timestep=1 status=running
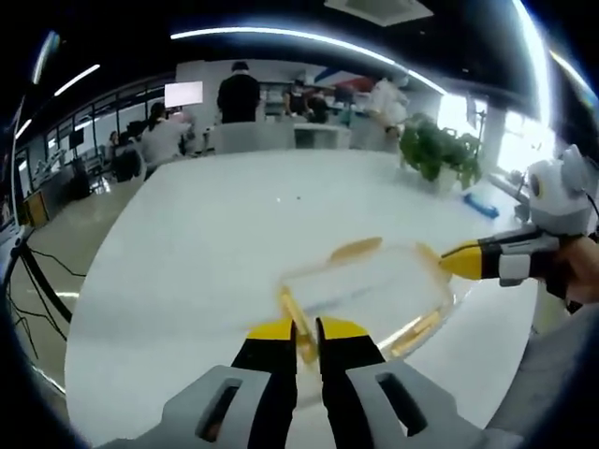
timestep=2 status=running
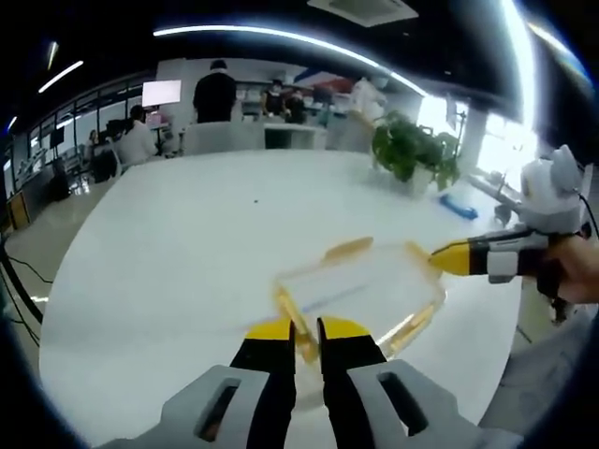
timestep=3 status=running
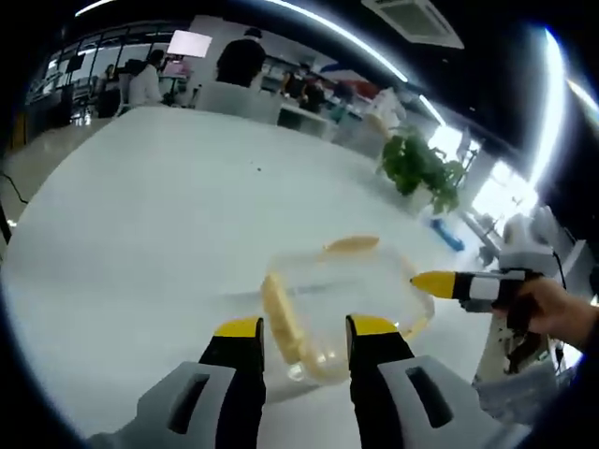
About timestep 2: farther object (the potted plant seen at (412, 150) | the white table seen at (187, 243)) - The potted plant.
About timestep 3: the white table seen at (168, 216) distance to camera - 23.5 centimetres.
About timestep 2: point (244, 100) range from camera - 375.3 centimetres.
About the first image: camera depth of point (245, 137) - 91.8 centimetres.
